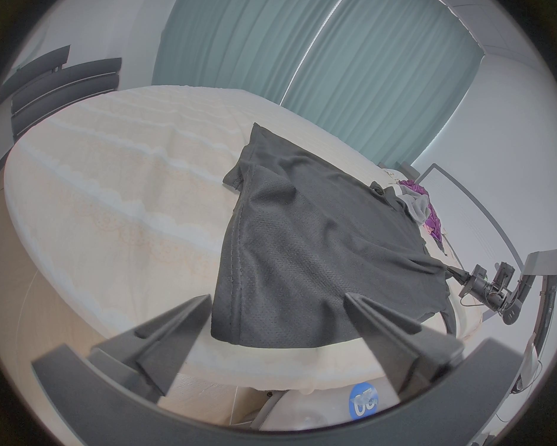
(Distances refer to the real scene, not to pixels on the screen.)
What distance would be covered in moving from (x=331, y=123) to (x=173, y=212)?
68.62 inches

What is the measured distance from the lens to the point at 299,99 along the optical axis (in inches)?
49.52

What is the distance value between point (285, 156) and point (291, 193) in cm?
11.6

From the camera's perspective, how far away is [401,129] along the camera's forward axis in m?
1.247

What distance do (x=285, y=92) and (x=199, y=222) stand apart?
1.697 m

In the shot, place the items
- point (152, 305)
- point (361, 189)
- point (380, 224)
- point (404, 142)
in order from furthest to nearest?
point (404, 142) → point (361, 189) → point (380, 224) → point (152, 305)

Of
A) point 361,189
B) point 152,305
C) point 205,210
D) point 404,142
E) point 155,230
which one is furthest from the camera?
point 404,142

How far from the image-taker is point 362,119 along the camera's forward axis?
4.194 feet

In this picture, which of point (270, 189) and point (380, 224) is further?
point (380, 224)

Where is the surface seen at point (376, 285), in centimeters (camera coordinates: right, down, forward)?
(11.9, 7.6, 16.0)

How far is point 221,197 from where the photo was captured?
0.467 ft

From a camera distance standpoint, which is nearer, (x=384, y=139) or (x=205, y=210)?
(x=205, y=210)

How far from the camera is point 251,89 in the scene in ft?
4.043

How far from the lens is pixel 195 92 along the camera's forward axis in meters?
0.399

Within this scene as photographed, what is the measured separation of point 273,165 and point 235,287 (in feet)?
0.557

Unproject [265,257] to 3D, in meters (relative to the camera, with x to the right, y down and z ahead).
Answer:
(-0.010, 0.026, 0.114)

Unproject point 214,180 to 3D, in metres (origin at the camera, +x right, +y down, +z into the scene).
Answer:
(-0.069, -0.046, 0.154)

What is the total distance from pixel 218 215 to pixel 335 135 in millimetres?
1762

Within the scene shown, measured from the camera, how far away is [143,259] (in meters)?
0.079

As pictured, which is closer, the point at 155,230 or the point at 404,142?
the point at 155,230

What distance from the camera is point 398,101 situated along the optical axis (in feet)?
3.424

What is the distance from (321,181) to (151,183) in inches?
10.08

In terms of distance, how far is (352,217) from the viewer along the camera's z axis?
0.246 metres
